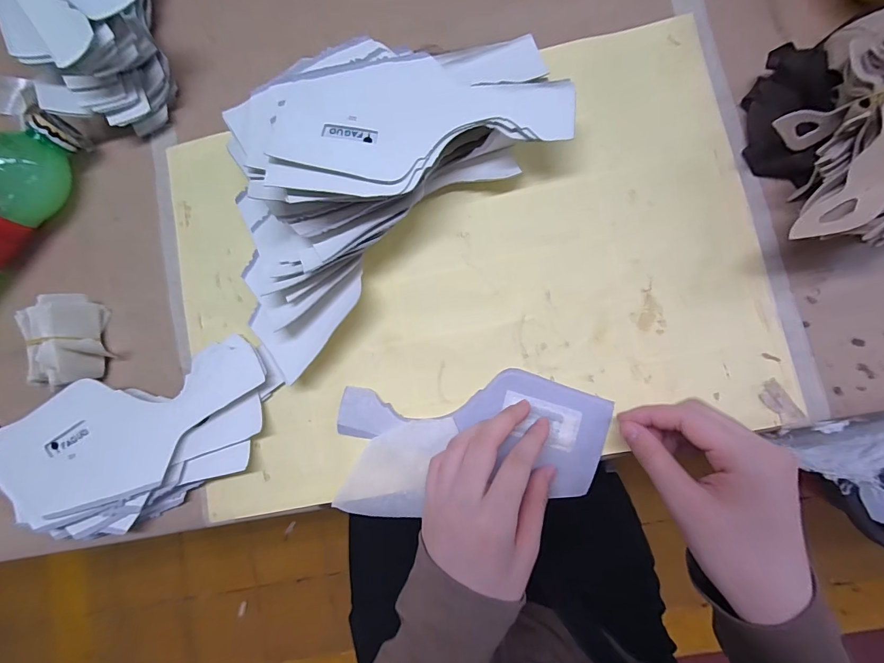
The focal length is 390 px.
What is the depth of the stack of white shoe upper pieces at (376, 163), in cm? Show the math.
Endpoints: (263, 351), (569, 81)
Real size ≈ 29.1 cm
Size in the image = √((569 - 263)² + (351 - 81)²) = 408 px
Distance = focal length · real size / size in the image = 390 · 29.1 / 408 = 27.8 cm
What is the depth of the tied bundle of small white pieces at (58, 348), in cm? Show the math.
Endpoints: (14, 317), (110, 317)
Real size ≈ 7.6 cm
Size in the image = 110 - 14 = 96 px
Distance = focal length · real size / size in the image = 390 · 7.6 / 96 = 30.9 cm
